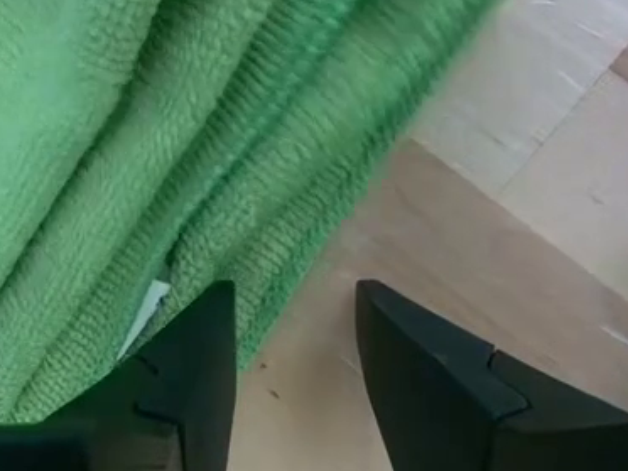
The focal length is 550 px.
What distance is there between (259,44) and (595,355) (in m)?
0.088

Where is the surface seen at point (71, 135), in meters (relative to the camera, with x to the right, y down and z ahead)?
(-0.047, -0.019, 0.101)

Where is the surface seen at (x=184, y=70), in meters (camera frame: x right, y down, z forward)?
(-0.024, -0.031, 0.098)

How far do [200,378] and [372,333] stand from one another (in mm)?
41

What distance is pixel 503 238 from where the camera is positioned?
0.113 meters

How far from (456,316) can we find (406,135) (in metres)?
0.038

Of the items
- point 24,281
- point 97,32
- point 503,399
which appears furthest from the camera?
point 24,281

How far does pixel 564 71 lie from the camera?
0.108 meters

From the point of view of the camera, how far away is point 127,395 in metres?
0.060

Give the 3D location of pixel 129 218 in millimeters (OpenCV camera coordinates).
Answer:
(-37, -3, 107)

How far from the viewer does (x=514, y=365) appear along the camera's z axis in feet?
0.248

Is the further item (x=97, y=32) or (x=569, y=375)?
(x=569, y=375)

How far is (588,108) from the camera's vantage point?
108 mm

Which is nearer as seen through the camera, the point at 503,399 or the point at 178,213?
the point at 503,399

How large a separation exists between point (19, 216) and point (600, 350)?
0.118 metres

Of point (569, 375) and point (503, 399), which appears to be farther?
point (569, 375)

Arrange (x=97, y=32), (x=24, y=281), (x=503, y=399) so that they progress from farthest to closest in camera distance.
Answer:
(x=24, y=281) → (x=97, y=32) → (x=503, y=399)

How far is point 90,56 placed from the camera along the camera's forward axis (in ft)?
0.313

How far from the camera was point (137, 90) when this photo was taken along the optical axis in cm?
10.2

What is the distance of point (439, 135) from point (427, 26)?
0.022 m

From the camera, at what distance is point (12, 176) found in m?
0.106

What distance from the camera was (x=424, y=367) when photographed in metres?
0.079

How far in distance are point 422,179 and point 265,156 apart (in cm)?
3.2
